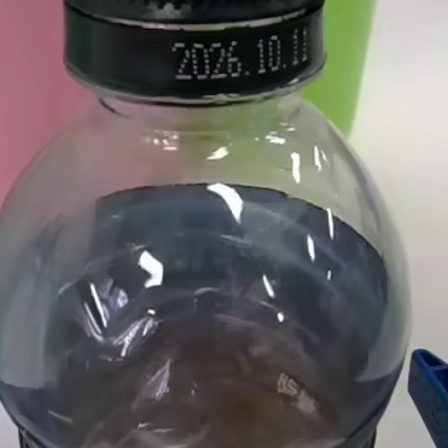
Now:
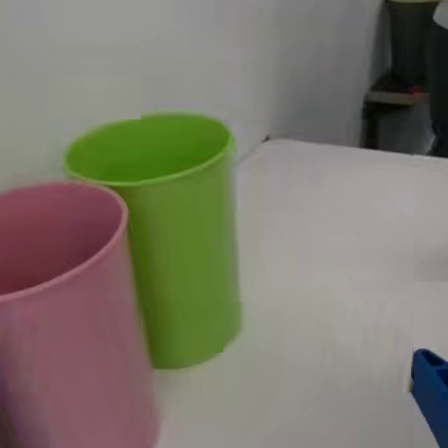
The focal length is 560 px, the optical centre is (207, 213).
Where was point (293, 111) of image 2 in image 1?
out of view
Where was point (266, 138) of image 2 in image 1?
out of view
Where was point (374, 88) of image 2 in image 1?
out of view
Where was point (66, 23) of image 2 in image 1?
out of view
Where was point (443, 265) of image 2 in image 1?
out of view
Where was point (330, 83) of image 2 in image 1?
out of view
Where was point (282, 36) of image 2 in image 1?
out of view
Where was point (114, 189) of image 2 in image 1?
out of view
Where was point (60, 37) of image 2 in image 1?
out of view
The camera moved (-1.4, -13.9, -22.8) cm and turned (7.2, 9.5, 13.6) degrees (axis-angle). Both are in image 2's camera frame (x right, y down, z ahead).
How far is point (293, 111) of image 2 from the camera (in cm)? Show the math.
Same point in image 1: out of view, so can't triangulate
Depth: about 112.8 cm
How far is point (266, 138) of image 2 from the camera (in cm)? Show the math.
Same point in image 1: out of view, so can't triangulate
Depth: about 104.7 cm
